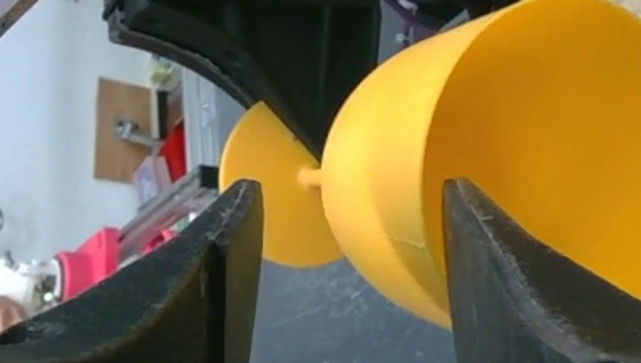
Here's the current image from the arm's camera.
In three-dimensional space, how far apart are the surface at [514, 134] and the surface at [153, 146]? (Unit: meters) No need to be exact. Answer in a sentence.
Taking depth into account, the surface at [514, 134] and the surface at [153, 146] are 2.9 meters apart.
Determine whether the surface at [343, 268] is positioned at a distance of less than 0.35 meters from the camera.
No
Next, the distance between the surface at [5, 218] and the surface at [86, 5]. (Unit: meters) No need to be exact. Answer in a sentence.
The 3D distance between the surface at [5, 218] and the surface at [86, 5] comes to 1.0 meters.
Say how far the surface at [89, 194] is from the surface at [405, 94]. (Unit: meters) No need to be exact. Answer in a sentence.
The 3D distance between the surface at [89, 194] and the surface at [405, 94] comes to 2.7 meters.
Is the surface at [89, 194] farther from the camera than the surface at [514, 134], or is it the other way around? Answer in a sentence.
In this photo, of the surface at [89, 194] and the surface at [514, 134], the more distant one is the surface at [89, 194].
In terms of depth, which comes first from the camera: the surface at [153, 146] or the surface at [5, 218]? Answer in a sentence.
Out of the surface at [153, 146] and the surface at [5, 218], closest to the camera is the surface at [5, 218].
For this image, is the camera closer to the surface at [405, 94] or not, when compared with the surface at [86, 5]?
Yes
